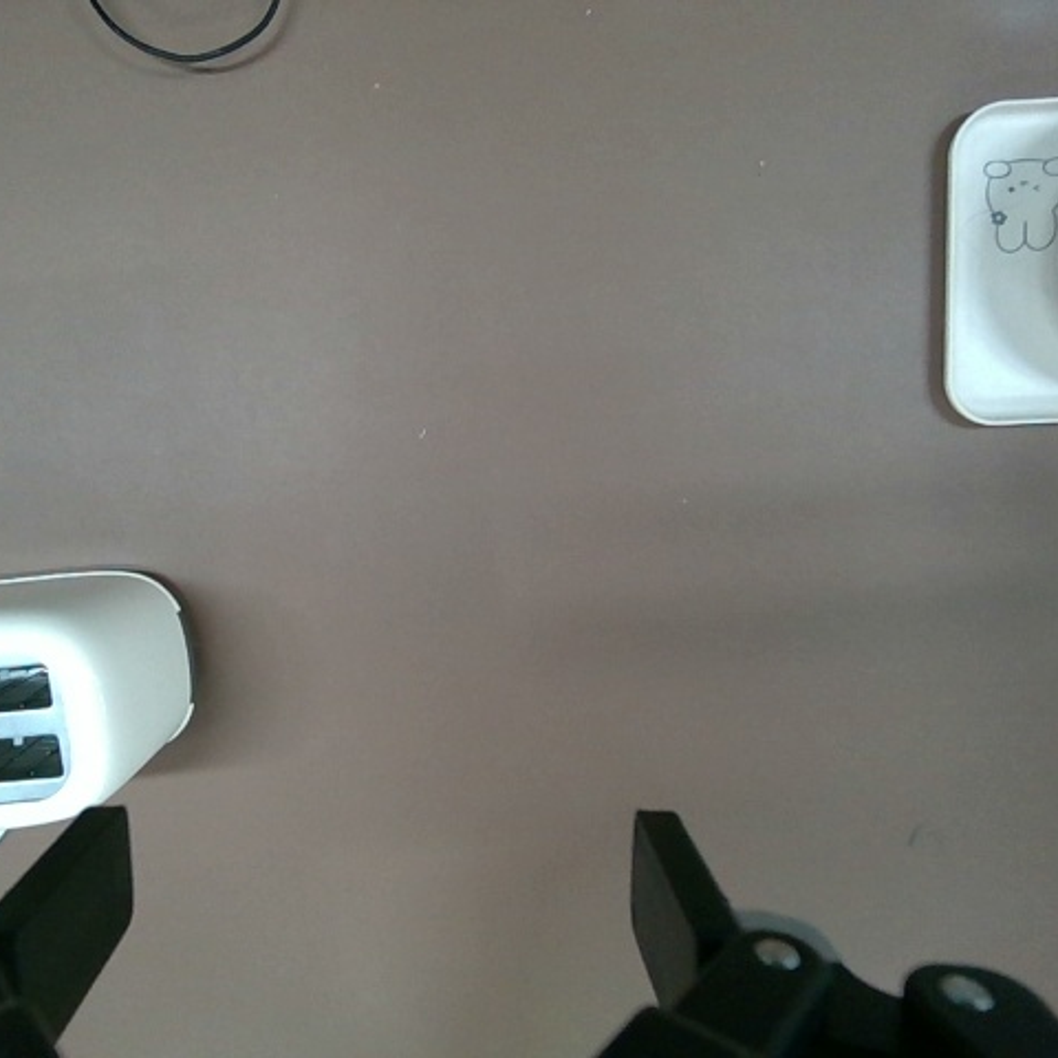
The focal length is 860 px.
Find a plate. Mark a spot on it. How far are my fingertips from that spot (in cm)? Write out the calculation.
Where the fingertips would meet: pixel (380, 861), depth ~ 16.4 cm
Plate: pixel (1023, 364), depth ~ 61.2 cm
Forward = object depth - fingertip depth = 61.2 - 16.4 = 44.8 cm
Right of the fingertips ~ 43.7 cm
Down from the fingertips ~ -18.8 cm
Distance = sqrt(forward**2 + right**2 + down**2) = sqrt(44.8**2 + 43.7**2 + (-18.8)**2) = 65.3 cm
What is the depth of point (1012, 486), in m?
0.625
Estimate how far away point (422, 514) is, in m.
0.634
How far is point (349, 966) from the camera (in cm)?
67.0
